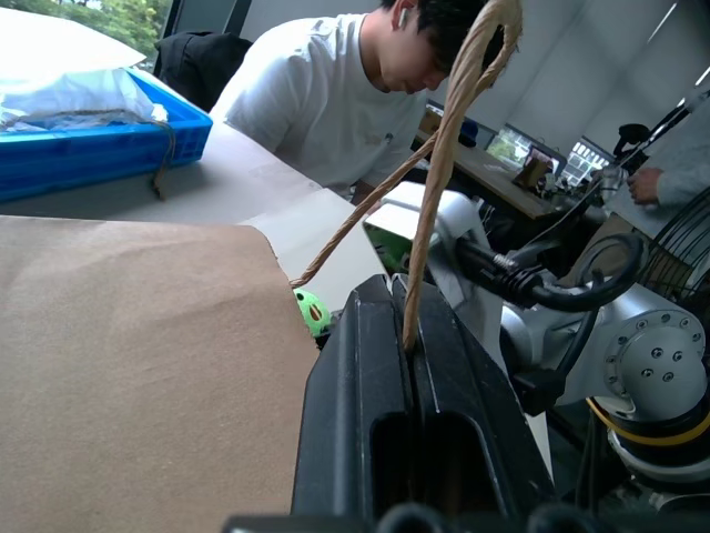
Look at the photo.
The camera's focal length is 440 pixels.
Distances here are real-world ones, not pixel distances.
The distance of the spot at (58, 375) from the spot at (51, 299) is about 38 millimetres.
For the spot at (649, 458) versus the spot at (104, 347), closer to the camera is the spot at (104, 347).
Comparing how far the spot at (11, 81) and the spot at (51, 299) are from the camera, the nearer is the spot at (51, 299).
In camera coordinates, the spot at (58, 375) has a depth of 167 millimetres.
